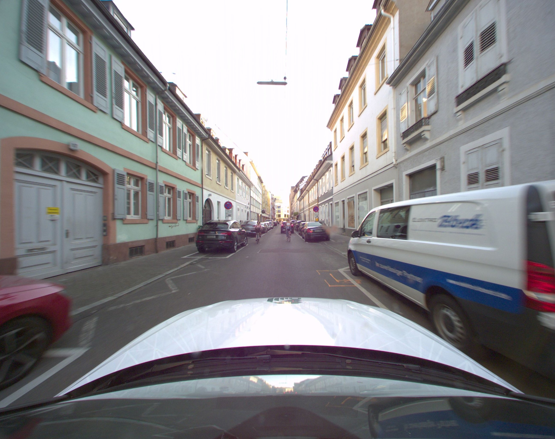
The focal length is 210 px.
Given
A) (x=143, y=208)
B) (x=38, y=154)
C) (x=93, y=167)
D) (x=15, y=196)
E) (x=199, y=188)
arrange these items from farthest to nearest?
(x=199, y=188) → (x=143, y=208) → (x=93, y=167) → (x=38, y=154) → (x=15, y=196)

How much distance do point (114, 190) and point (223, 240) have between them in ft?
14.6

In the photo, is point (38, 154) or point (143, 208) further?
point (143, 208)

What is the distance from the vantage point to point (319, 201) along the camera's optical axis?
3107 cm

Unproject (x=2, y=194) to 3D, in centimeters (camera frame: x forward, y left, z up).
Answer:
(458, 589, 53)

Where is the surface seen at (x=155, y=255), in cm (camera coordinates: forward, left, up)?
(949, 549, -158)

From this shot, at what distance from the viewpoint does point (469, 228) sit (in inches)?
83.2

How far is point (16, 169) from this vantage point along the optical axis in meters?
4.82

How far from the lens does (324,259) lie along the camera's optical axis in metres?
8.17

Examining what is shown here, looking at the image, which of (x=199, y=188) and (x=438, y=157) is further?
(x=199, y=188)

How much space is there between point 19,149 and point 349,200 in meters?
17.4

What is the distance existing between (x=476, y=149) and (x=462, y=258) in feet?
18.9

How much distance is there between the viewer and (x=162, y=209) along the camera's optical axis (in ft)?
34.3

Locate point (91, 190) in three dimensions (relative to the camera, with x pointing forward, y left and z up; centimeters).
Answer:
(693, 610, 94)

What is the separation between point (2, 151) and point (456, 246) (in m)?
8.38

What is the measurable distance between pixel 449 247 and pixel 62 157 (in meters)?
9.11

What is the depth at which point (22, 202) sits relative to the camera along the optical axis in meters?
5.11

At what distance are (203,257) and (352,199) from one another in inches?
517

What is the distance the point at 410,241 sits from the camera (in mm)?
3016

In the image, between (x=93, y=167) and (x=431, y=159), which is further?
(x=431, y=159)

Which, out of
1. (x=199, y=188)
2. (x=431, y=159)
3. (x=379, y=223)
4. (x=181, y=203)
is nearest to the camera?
(x=379, y=223)

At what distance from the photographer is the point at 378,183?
11841mm

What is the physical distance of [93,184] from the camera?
6935 mm
